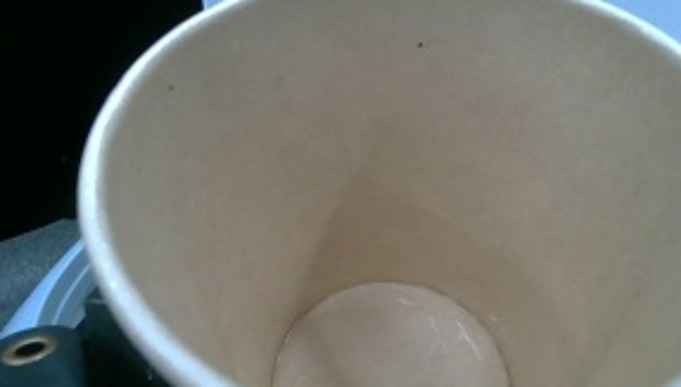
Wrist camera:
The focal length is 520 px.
How far is the paper cup near (437, 219) from where the picture was taken?
=> 14.9 centimeters
How far is pixel (641, 65) from where the picture was taken?
=> 8.2 centimeters
How far is pixel (207, 176) from where the picture was taken?
=> 9.4 centimeters
How far is pixel (535, 10) from where the picture was taken?
=> 9.2 centimeters
